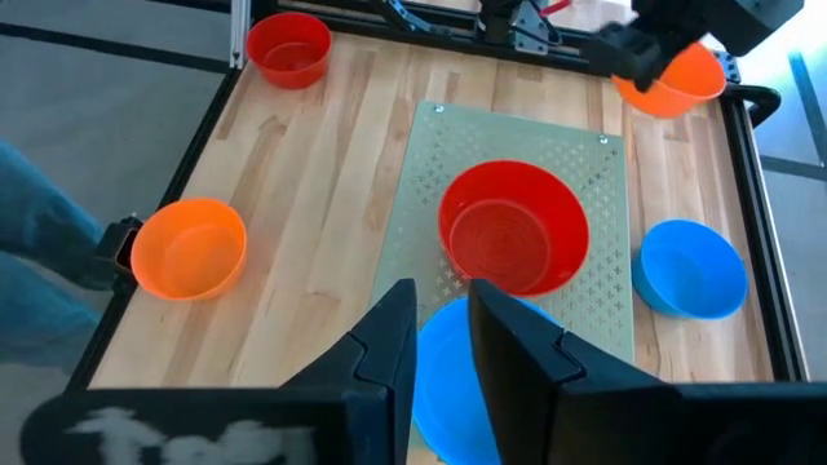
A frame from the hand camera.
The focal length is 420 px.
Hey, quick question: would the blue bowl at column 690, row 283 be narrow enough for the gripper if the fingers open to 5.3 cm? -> No.
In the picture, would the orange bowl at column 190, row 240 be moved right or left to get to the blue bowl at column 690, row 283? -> Right.
